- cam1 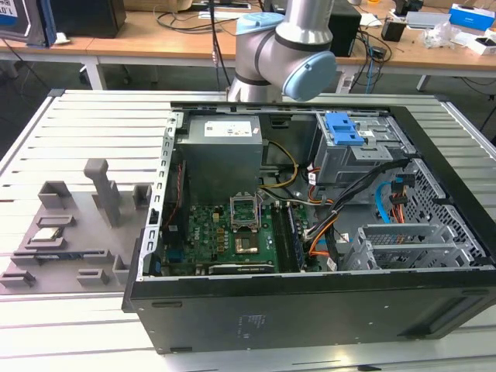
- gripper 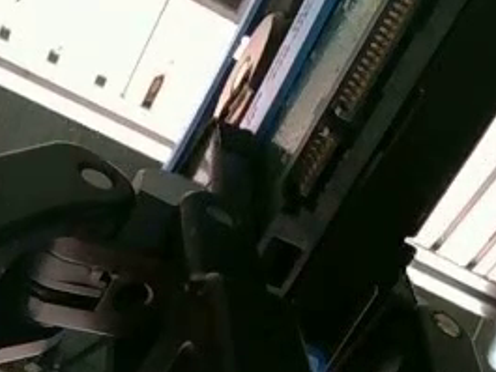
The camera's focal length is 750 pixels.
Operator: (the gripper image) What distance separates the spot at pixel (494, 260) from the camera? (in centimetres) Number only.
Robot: 66.3
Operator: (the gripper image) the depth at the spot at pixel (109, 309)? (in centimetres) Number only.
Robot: 11.0
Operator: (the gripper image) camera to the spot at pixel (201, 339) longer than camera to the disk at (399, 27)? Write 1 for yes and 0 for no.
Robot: 0
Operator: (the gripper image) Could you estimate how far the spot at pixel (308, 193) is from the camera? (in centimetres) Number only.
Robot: 12.7
